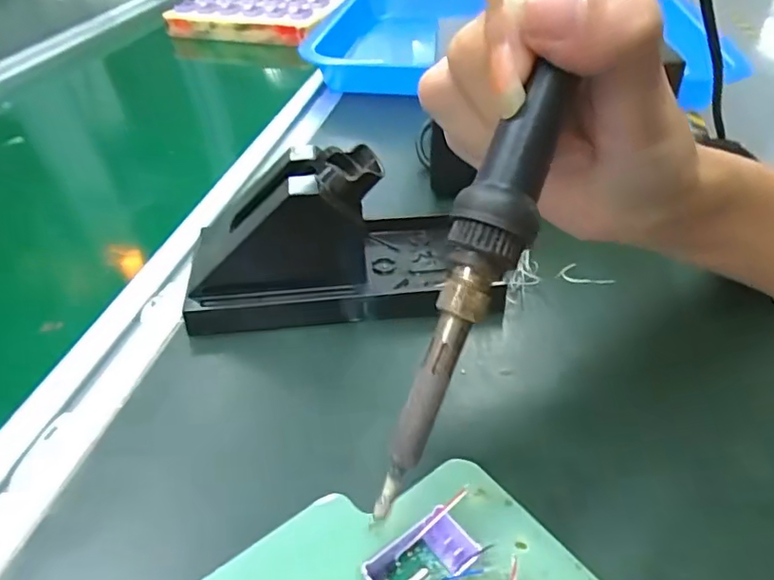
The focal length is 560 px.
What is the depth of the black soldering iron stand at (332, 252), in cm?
28.8
